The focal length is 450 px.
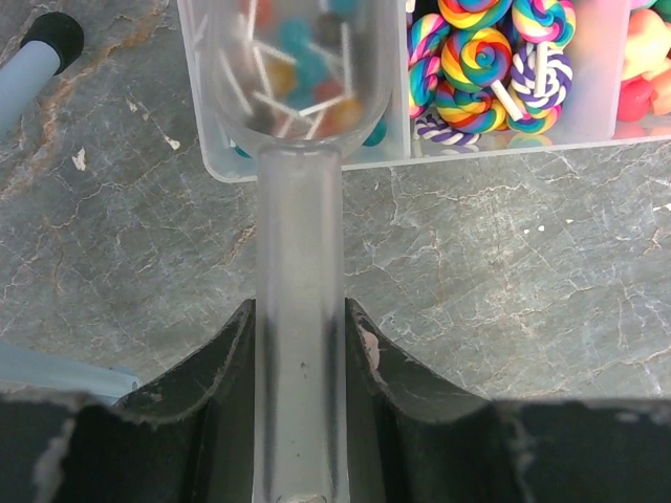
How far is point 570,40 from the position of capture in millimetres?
173

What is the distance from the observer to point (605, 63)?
161mm

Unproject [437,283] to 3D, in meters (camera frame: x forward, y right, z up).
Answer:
(0.239, 0.053, -0.017)

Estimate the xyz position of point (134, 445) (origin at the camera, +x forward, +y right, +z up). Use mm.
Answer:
(42, -19, -19)

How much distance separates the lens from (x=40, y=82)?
6.45 inches

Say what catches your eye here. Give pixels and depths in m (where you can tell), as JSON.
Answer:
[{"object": "candies", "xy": [482, 58], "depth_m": 0.176}, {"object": "clear scoop", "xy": [298, 232]}, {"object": "divided box", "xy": [206, 105]}]

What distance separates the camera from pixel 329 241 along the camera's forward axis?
0.128m

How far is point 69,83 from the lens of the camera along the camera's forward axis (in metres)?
0.201

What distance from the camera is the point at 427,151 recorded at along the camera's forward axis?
0.197 m

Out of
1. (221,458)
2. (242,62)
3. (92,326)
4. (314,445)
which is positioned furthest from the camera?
(92,326)

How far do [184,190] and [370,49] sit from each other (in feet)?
0.395

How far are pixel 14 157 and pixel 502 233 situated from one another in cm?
24.4

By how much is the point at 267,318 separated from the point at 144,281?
0.459ft

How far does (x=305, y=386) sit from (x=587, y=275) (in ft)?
0.610

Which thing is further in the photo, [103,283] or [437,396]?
[103,283]

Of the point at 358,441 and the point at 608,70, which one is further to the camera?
the point at 608,70

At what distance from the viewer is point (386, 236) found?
9.05 inches

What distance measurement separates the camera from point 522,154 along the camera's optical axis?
218 millimetres
